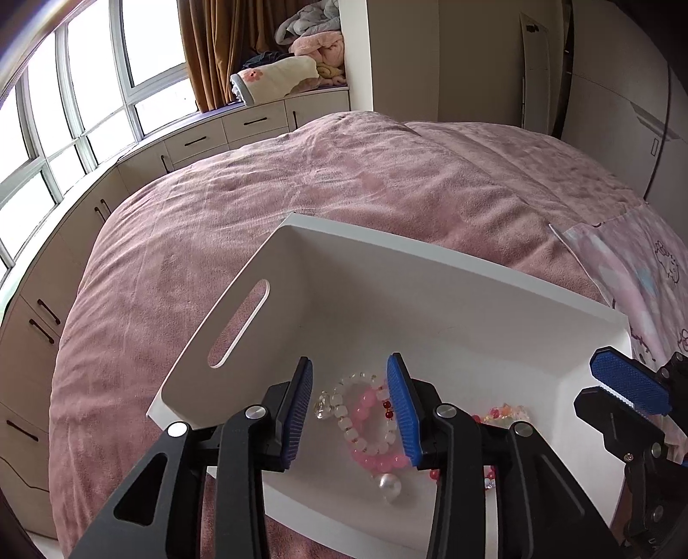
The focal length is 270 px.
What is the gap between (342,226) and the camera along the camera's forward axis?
18.8 cm

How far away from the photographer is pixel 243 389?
200 millimetres

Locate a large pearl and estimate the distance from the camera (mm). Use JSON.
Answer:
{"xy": [389, 486], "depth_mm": 161}

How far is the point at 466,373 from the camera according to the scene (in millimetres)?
210

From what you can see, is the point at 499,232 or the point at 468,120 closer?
the point at 499,232

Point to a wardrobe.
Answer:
(624, 108)

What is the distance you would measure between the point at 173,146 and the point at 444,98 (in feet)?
5.061

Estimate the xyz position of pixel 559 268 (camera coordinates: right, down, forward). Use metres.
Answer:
(0.232, -0.030, 0.218)

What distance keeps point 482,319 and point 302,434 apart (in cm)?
16.9

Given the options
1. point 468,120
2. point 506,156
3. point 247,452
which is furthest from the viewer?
point 468,120

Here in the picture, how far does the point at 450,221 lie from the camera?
285mm

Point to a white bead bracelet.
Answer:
(344,413)

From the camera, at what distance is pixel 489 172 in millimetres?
418

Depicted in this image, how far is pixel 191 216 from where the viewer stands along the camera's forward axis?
1.259ft

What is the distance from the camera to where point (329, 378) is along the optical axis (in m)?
0.224

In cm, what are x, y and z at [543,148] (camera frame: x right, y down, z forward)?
(66.8, -50.3, 60.0)

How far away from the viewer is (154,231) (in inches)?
14.60

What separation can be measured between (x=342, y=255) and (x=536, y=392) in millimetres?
216

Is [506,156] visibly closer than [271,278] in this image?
No

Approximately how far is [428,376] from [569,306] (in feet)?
0.431

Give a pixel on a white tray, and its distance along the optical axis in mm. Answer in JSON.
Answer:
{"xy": [452, 267], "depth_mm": 157}

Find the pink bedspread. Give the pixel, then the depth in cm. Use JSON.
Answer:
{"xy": [301, 172], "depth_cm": 43.3}

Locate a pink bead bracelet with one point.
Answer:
(370, 456)
